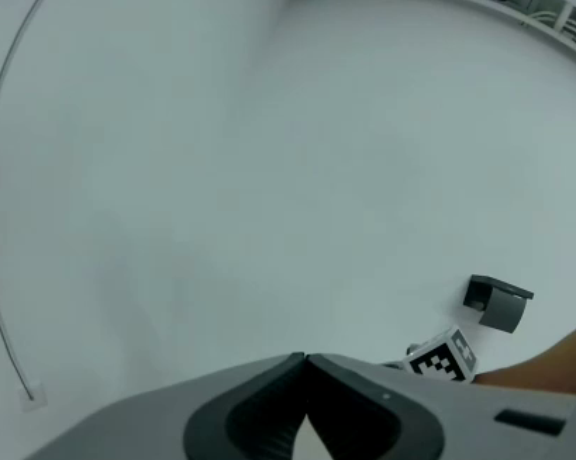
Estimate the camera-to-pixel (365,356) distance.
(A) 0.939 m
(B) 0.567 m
(B)
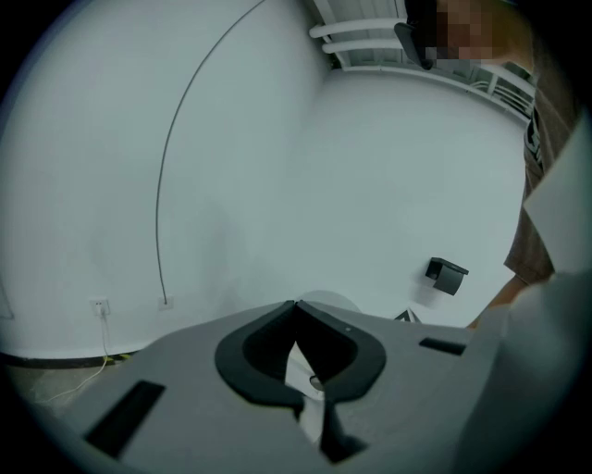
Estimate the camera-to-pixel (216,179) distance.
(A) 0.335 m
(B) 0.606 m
(B)
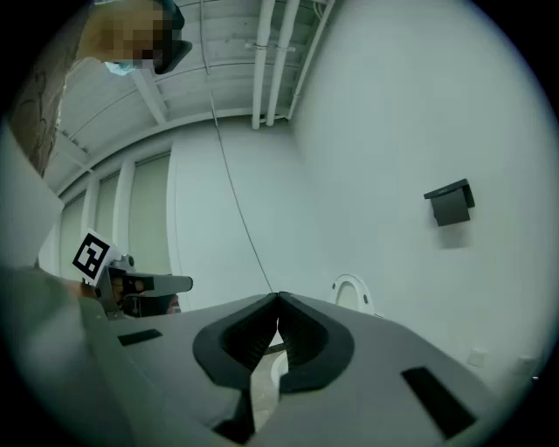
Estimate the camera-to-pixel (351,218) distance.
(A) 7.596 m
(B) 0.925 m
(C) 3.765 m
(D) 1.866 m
(B)
